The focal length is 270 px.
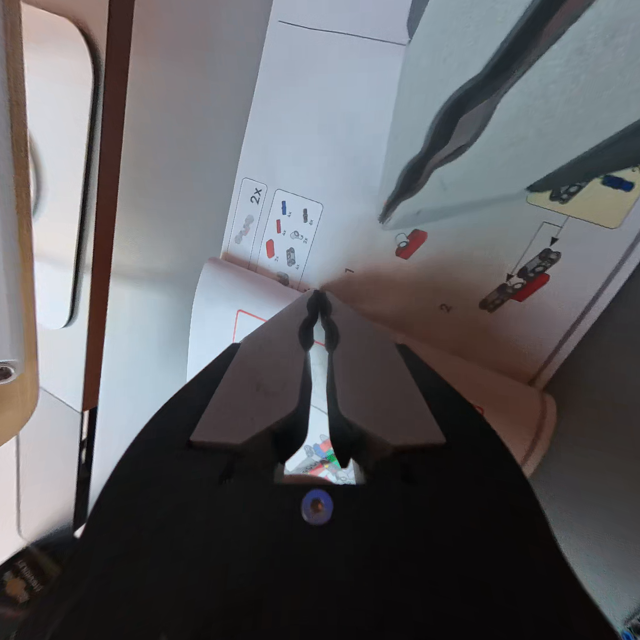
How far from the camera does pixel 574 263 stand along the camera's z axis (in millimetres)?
116

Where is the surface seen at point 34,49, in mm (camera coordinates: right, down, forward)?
(-192, -182, 181)

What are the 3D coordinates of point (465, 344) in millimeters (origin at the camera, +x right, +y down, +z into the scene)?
(74, 12, 137)

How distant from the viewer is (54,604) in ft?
0.138

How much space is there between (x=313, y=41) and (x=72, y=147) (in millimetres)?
181

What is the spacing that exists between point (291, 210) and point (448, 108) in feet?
0.284

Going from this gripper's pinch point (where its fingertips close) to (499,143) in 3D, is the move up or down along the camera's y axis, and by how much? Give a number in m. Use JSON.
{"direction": "up", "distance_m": 0.035}

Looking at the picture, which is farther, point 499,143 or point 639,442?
point 639,442

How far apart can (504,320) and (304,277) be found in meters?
0.104

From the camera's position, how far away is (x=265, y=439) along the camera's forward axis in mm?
66

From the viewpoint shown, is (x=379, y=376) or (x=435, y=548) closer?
(x=435, y=548)

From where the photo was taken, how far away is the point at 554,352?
12.7cm

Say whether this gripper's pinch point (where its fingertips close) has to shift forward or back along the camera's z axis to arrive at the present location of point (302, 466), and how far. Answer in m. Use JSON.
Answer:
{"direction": "forward", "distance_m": 0.020}

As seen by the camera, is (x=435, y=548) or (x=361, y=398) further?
(x=361, y=398)

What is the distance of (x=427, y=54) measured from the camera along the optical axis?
7.7 centimetres

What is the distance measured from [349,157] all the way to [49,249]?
0.821 feet

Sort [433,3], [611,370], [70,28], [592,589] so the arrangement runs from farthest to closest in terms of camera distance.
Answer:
1. [70,28]
2. [592,589]
3. [611,370]
4. [433,3]

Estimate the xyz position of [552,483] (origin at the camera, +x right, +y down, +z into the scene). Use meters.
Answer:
(0.122, 0.086, 0.142)

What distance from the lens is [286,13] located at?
130mm

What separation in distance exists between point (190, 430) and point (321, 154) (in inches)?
5.41

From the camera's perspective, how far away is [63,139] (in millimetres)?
190

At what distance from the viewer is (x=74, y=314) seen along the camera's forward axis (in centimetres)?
23.2

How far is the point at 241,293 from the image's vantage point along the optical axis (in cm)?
15.0

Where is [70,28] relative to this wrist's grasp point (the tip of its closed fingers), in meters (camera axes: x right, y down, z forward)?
(-0.157, -0.169, 0.017)

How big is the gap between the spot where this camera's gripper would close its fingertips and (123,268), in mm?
158

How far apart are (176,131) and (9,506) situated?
50.9 centimetres

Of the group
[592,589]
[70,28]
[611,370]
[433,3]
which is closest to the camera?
[433,3]
